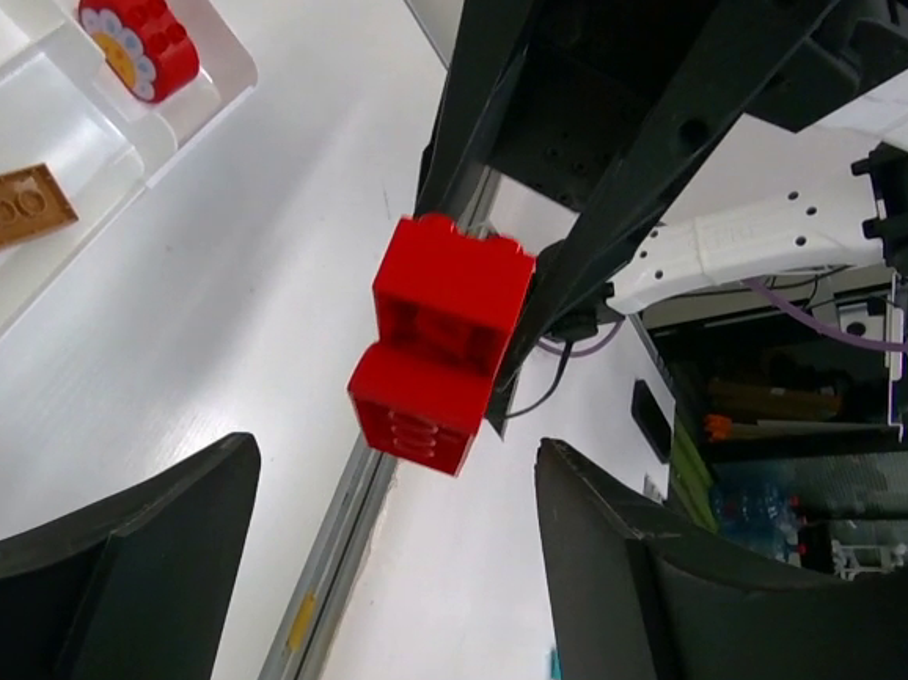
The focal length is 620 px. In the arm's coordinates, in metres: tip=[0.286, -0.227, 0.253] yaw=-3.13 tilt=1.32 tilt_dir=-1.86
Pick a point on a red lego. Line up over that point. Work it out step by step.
Red lego: pixel (450, 289)
Going straight down, the gripper lands at: (388, 451)
Error right in the image ≈ -0.012 m (measured in the arm's xy plane; from this camera angle, the point appears right of the landing spot)
Error up in the image ≈ 0.029 m
Image right, in the arm's axes = (cos(yaw), sin(yaw)) = (cos(-3.13), sin(-3.13)) = (-1.000, -0.012)
Image up, in the arm's axes = (-sin(yaw), cos(yaw)) = (0.012, -1.000)
Move = error right × image right + error up × image up = -0.012 × (-1.000, -0.012) + 0.029 × (0.012, -1.000) = (0.012, -0.029) m
Goal = tip + move = (0.286, -0.227) + (0.012, -0.029) = (0.298, -0.256) m
Distance to move = √(0.012² + (-0.029)²) = 0.031 m
Already lined up (within 0.02 m)? 0.031 ≥ 0.02, so no
